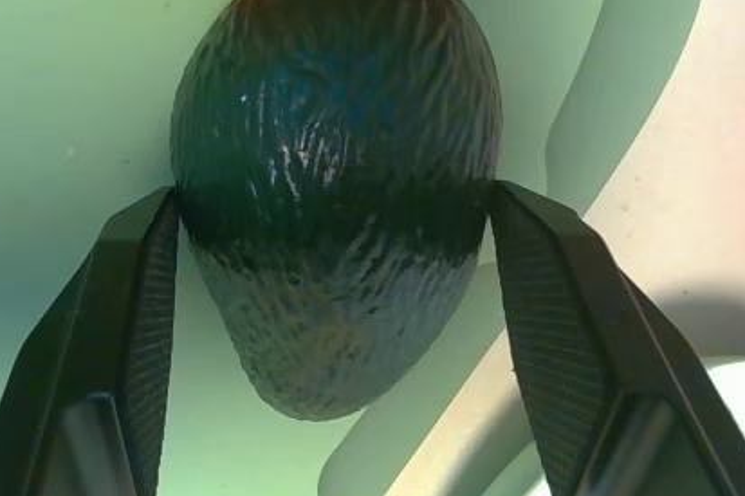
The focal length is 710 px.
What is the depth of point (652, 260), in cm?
19.1
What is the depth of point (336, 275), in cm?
11.0
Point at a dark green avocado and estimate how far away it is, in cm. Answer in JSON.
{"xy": [338, 107], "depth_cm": 10.2}
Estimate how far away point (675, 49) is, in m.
0.179
